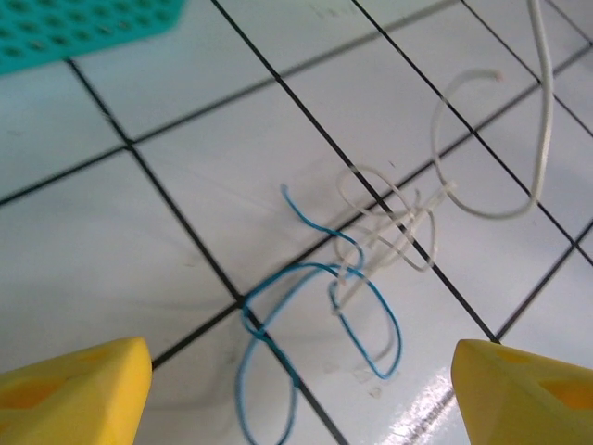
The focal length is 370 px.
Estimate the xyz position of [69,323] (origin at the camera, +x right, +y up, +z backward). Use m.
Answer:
(-0.095, -0.042, -0.154)

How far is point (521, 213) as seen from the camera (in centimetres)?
23.8

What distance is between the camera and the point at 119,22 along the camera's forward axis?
0.187 meters

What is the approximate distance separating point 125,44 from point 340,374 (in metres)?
0.215

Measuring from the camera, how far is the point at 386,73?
25.5cm

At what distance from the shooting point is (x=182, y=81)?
211 millimetres

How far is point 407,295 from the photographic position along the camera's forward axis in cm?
19.8

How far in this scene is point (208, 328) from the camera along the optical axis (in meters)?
0.167

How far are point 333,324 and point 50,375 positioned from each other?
0.131 metres

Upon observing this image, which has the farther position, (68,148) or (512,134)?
(512,134)

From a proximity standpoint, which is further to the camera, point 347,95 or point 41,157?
point 347,95

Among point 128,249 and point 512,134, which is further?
point 512,134

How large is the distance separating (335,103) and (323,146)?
0.113 ft

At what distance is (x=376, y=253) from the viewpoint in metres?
0.202

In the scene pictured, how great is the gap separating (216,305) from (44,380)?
0.102m

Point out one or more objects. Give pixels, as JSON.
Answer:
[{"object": "whitish cable", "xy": [394, 232]}, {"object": "blue cable", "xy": [342, 316]}]

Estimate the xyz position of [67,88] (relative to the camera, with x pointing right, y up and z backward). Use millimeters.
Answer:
(-120, 72, -191)

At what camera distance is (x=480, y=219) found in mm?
229
